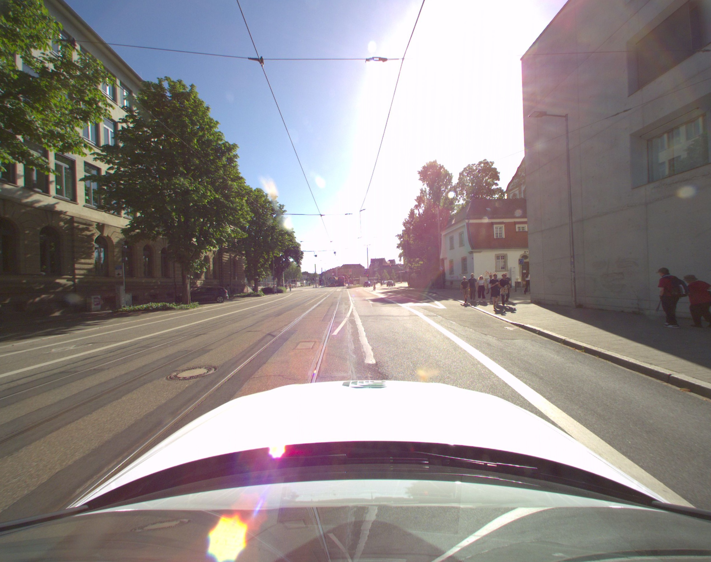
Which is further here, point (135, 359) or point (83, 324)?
point (83, 324)

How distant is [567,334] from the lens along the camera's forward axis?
7.01 meters

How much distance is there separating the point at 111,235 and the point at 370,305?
806 inches

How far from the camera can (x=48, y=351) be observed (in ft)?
24.1

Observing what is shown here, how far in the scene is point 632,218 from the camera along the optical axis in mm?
9544

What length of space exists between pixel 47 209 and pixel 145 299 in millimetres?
9241

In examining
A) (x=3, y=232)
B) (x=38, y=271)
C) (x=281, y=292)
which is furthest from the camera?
(x=281, y=292)

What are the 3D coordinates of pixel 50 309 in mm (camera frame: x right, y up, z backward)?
(-18233, -1742, -15673)

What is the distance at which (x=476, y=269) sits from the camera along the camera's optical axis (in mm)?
29409

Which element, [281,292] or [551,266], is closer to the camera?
[551,266]

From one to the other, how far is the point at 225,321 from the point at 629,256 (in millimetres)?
16094

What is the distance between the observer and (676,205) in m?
8.28

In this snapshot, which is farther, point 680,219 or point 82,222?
point 82,222

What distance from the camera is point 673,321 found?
7.09 metres

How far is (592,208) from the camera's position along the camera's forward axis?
11.0 m

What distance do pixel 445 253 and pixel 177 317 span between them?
32.4 metres

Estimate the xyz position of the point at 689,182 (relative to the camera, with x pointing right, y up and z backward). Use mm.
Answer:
(9798, 2864, -7924)

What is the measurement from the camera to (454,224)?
107 feet

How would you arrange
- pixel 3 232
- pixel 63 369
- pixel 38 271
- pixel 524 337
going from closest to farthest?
pixel 63 369 < pixel 524 337 < pixel 3 232 < pixel 38 271

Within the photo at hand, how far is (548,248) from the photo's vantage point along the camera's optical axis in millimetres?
13548

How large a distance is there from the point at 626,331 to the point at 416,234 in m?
43.4

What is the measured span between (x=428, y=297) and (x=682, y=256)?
15093mm

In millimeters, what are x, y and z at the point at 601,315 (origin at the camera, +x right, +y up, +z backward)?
(8523, -1261, -9395)
